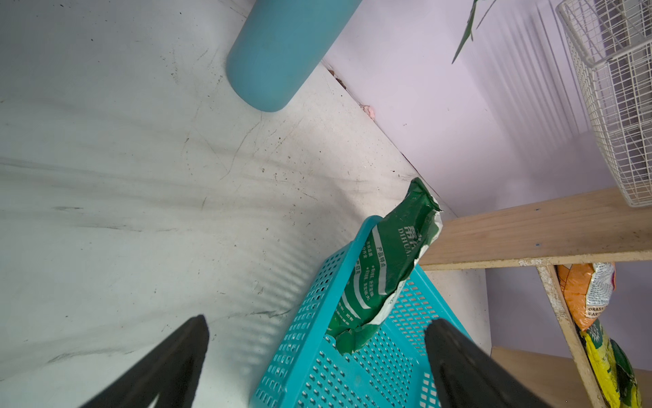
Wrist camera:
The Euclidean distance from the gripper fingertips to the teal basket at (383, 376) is thirty-six centimetres.
